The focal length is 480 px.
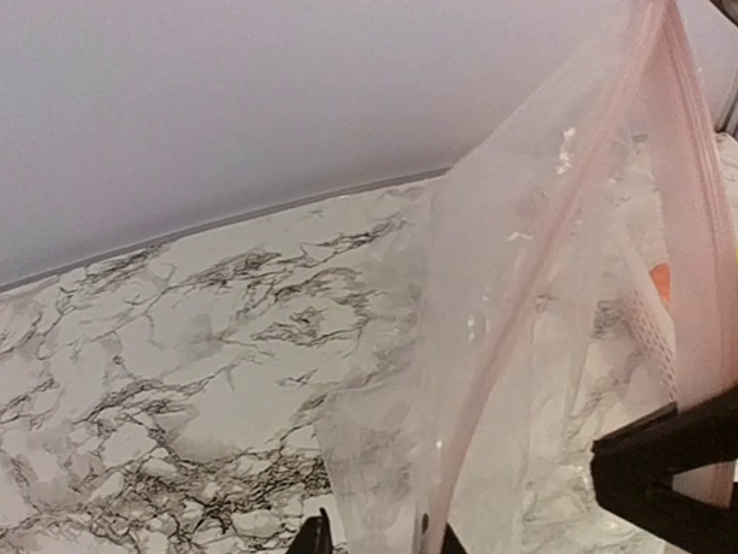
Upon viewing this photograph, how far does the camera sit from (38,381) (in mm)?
427

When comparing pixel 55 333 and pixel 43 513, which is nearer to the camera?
pixel 43 513

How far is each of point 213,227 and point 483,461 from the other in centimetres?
38.7

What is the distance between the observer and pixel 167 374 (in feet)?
1.377

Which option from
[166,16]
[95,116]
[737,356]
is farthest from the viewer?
[95,116]

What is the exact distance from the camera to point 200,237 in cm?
52.6

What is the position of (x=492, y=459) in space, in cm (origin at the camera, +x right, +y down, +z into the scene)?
(9.5, 14.1, 34.3)

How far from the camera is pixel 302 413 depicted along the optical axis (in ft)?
1.266

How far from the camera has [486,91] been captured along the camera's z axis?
1.637 feet

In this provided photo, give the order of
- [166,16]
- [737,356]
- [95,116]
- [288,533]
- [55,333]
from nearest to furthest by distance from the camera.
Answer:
[737,356], [288,533], [166,16], [95,116], [55,333]

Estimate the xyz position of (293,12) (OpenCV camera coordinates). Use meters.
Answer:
(-0.069, -0.244, 0.392)

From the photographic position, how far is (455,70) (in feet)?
1.547

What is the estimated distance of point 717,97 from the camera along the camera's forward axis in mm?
547

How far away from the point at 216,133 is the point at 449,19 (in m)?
0.267

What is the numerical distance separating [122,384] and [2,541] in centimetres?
21.3

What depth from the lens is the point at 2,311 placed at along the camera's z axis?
0.498 m

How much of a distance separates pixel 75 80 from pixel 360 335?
0.375m

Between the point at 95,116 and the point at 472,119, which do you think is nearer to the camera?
the point at 95,116

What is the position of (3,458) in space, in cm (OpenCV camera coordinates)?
(-38.2, 18.6, 37.3)

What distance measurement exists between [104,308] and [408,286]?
336mm

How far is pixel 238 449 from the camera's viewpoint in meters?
0.369

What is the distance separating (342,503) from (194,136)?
38.3 centimetres

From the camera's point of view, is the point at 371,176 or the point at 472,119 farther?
the point at 371,176
